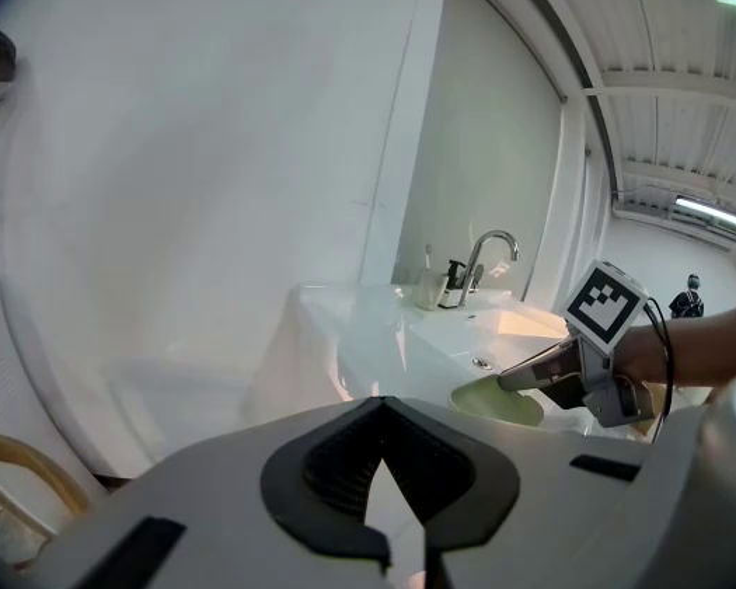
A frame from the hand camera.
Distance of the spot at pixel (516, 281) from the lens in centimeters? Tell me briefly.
Close to 130.6 cm.
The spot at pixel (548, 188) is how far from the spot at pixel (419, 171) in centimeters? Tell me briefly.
Approximately 139.8 cm.
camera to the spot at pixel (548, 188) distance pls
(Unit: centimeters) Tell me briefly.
Maybe 121.0 cm.
